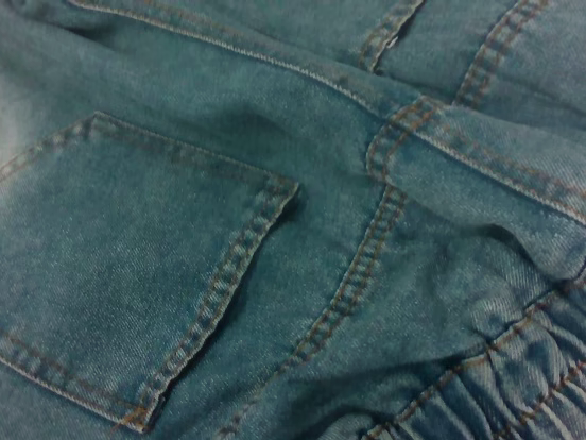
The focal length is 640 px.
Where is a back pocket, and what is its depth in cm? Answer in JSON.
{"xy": [108, 266], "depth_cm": 25.7}
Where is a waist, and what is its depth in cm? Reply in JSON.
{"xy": [459, 436], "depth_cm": 19.6}
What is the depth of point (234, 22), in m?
0.28
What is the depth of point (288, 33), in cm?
27.6
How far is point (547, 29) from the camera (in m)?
0.24
